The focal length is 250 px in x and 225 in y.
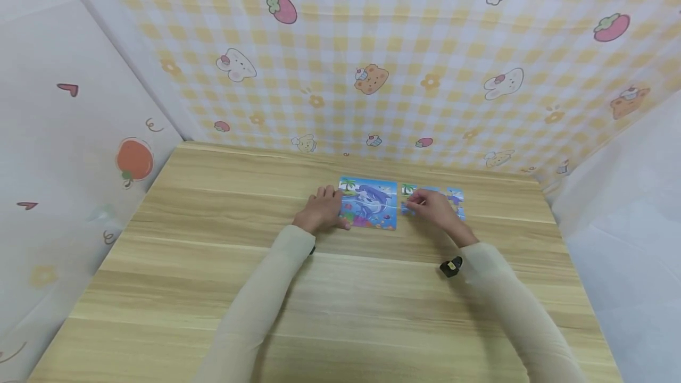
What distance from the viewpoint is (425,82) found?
0.486 metres

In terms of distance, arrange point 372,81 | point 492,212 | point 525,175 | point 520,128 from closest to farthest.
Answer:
point 372,81, point 520,128, point 492,212, point 525,175

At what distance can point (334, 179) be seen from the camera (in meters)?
0.643

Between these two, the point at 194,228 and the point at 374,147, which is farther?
the point at 374,147

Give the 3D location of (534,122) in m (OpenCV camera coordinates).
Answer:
(0.413, -0.167, 0.538)

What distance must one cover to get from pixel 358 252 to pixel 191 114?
0.537 metres

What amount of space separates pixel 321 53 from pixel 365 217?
0.380 m

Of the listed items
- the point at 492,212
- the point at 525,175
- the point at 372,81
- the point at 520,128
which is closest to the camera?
the point at 372,81

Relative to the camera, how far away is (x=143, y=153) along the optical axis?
578mm

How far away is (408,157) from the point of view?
0.669 metres

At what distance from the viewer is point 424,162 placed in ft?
2.224

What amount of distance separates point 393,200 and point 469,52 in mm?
358

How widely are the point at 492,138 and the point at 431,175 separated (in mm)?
169

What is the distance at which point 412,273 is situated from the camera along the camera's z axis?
0.526 meters

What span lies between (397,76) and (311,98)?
7.16 inches

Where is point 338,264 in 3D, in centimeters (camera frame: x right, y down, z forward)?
(-1.2, 17.1, 52.3)

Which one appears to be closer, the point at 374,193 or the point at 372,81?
the point at 372,81

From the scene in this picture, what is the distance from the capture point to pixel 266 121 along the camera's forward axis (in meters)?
0.596

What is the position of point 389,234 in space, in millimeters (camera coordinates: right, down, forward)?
(103, 108, 565)

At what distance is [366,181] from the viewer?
25.43 inches

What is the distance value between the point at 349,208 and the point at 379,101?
0.276 meters

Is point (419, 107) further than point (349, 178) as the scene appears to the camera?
No

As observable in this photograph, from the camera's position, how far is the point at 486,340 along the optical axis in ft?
1.506
